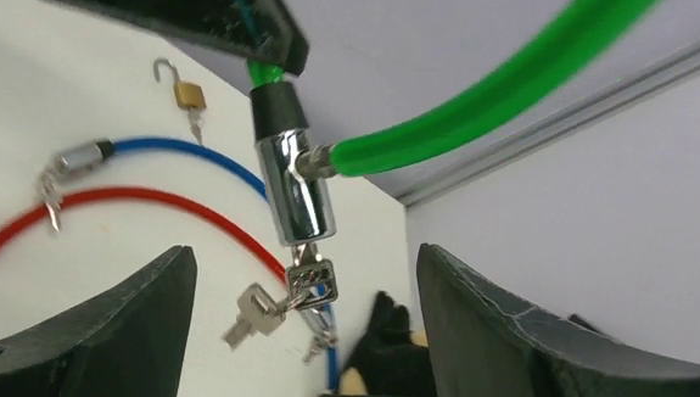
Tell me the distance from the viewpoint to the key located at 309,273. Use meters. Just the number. 0.185
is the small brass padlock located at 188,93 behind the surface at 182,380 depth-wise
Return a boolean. True
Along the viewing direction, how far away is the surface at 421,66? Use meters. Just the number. 0.735
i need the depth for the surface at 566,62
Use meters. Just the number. 0.104
